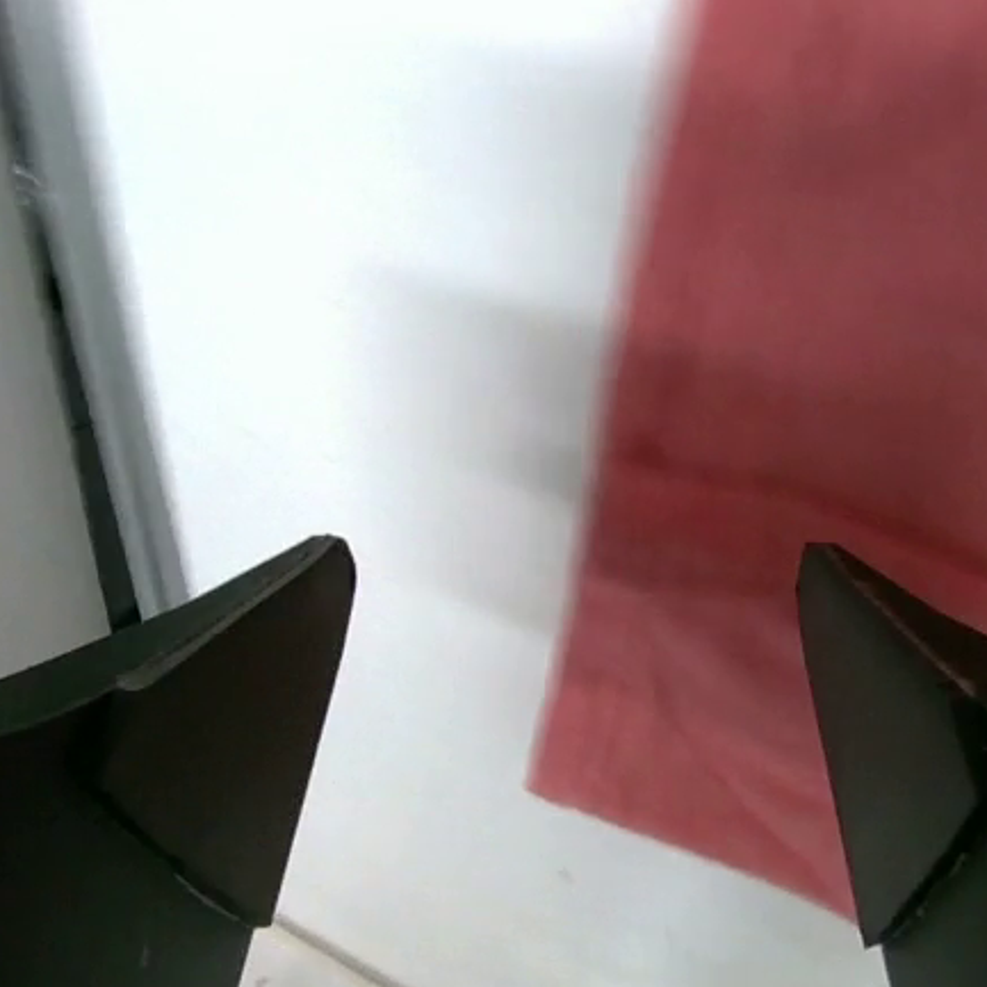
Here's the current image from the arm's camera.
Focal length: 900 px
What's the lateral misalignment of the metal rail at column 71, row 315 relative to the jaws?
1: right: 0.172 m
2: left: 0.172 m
2
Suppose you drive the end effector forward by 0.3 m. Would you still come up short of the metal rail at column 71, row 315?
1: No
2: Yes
1
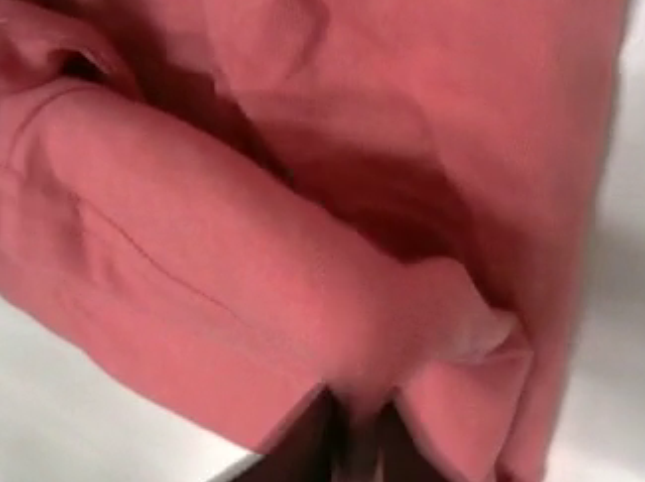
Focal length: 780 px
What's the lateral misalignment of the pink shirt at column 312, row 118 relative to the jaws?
left: 0.012 m
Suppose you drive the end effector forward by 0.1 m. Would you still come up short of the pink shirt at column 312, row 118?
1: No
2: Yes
1
